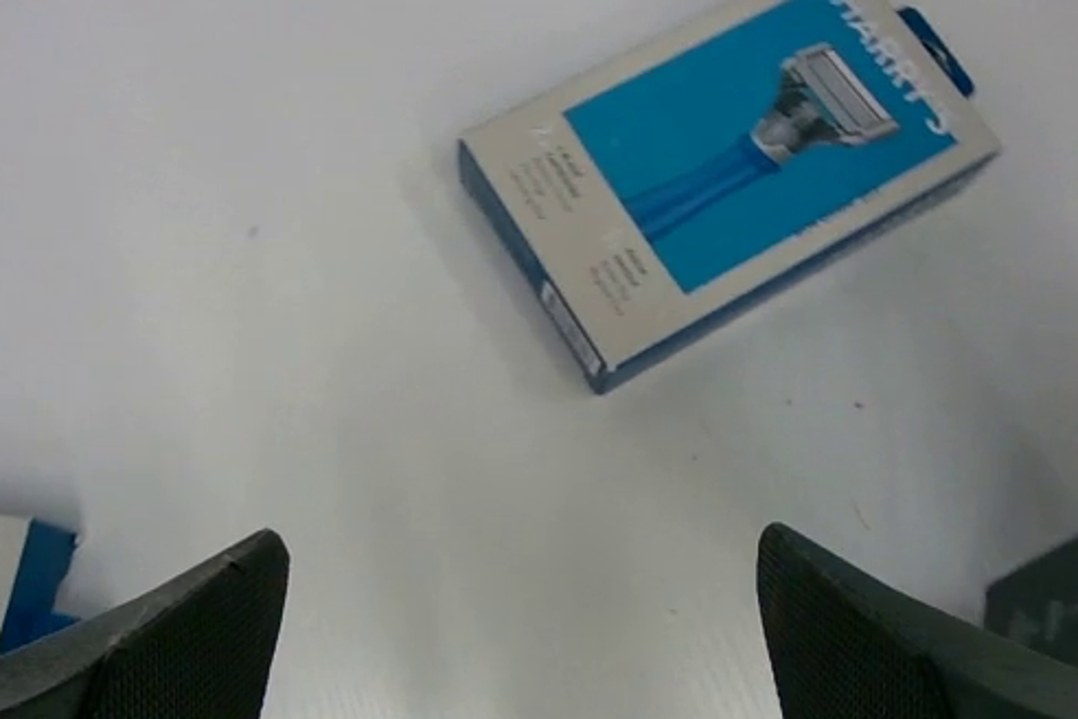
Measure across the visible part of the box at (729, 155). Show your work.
Physical size ≈ 11.2 cm
Edge pixels: (663, 38), (797, 275)
Size in pixels = sqrt((797 - 663)^2 + (275 - 38)^2) = 272 px
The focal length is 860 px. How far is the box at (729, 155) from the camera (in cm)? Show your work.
Distance = focal length * physical size / size in pixels = 860 * 11.2 / 272 = 35.4 cm
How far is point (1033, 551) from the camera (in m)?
0.34
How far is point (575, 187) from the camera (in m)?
0.33
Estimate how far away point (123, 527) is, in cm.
32.7
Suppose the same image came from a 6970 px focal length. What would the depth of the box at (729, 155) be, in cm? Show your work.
Distance = focal length * physical size / size in pixels = 6970 * 11.2 / 272 = 287.0 cm
